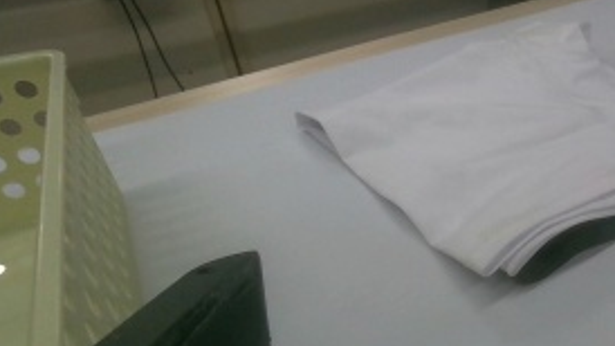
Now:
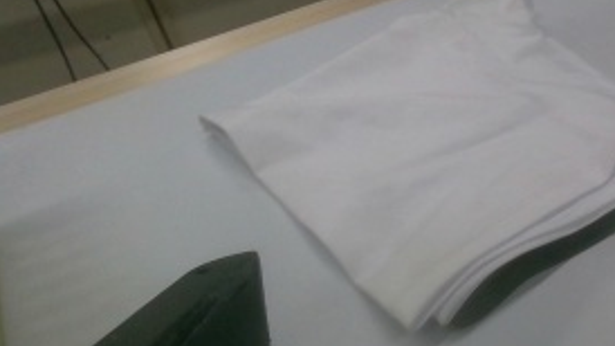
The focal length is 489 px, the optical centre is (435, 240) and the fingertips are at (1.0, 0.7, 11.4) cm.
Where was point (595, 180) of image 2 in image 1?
out of view
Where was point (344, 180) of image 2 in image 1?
[422, 167]
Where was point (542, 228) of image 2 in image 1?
[600, 204]
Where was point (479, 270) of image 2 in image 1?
[545, 231]
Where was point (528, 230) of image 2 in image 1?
[588, 204]
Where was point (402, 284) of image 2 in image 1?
[474, 243]
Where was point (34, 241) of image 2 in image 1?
[157, 202]
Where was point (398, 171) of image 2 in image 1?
[469, 161]
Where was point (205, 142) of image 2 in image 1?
[297, 135]
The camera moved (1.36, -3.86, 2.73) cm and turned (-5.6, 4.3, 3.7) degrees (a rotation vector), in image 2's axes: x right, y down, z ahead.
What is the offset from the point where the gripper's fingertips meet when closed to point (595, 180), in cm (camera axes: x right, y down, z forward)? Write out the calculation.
Match in image 1: out of view, so can't triangulate
Estimated depth ≈ 22.1 cm
Right of the camera = (x − centre x) × depth ÷ focal length = (595 − 435) × 22.1 ÷ 489 = 7.2 cm
Down from the camera = (y − centre y) × depth ÷ focal length = (180 − 240) × 22.1 ÷ 489 = -2.7 cm
Offset = (right, down, depth) − fingertips = (7.2, -2.7, 22.1) − (1.0, 0.7, 11.4) = (6.2, -3.4, 10.7) cm
Is that point where the fingertips would close? no
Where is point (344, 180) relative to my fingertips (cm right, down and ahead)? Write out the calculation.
Match in image 1: (422, 167)
Lens distortion: small
Without the rotation = (422, 167) rotated by (5.6, -4.3, -3.7) degrees = (378, 119)
Shift in y = 119 − 180 = -61 px
Pixels from centre = 119 − 240 = -121 px
Depth = (focal length × move down − pixels from centre × move ahead) ÷ shift = (489 × (-3.86) − (-121) × 2.73) ÷ (-61) = (-1887.54 − (-330.33)) ÷ (-61) = -1557.21 ÷ (-61) = 25.5 cm
Right of the camera = (x − centre x) × depth ÷ focal length = (344 − 435) × 25.5 ÷ 489 = -4.7 cm
Down from the camera = (y − centre y) × depth ÷ focal length = (180 − 240) × 25.5 ÷ 489 = -3.1 cm
Offset = (right, down, depth) − fingertips = (-4.7, -3.1, 25.5) − (1.0, 0.7, 11.4) = (-5.7, -3.8, 14.1) cm
Is that point where the fingertips would close? no
